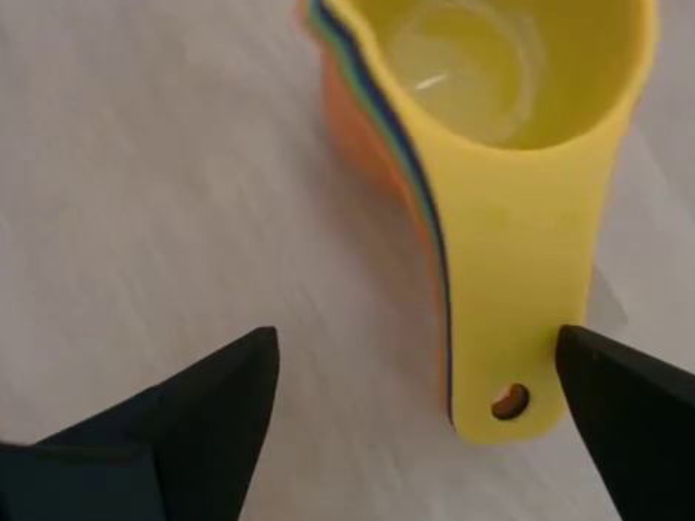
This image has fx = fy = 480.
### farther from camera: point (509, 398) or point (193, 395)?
point (509, 398)

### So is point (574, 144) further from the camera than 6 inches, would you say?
no

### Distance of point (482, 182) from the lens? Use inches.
3.9 inches

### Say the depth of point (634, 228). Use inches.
6.7 inches

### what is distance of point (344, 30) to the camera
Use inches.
4.0 inches

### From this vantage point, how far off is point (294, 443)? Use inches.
5.6 inches

